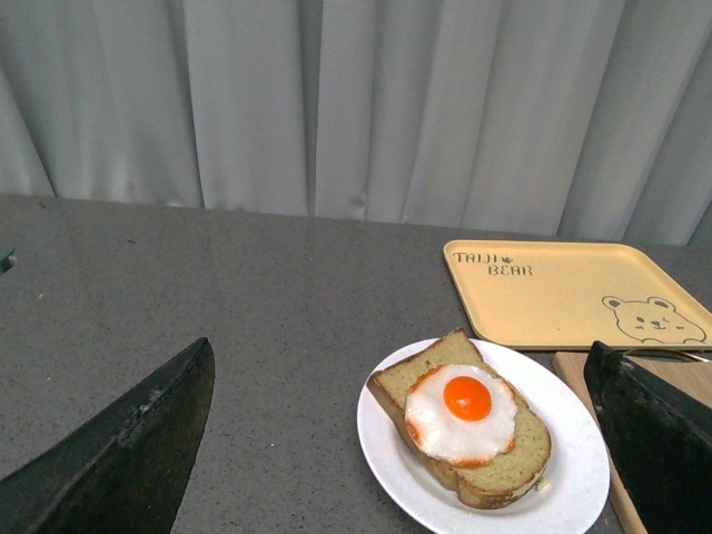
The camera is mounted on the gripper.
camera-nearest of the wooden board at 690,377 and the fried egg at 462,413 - The fried egg
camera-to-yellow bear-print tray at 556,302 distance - 57.9 cm
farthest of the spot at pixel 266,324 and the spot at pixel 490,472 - The spot at pixel 266,324
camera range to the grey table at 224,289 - 55.9 cm
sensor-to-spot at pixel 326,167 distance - 68.1 cm
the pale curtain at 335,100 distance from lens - 61.9 cm
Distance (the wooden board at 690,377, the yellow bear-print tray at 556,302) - 16.4 cm
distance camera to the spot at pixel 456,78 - 59.5 cm
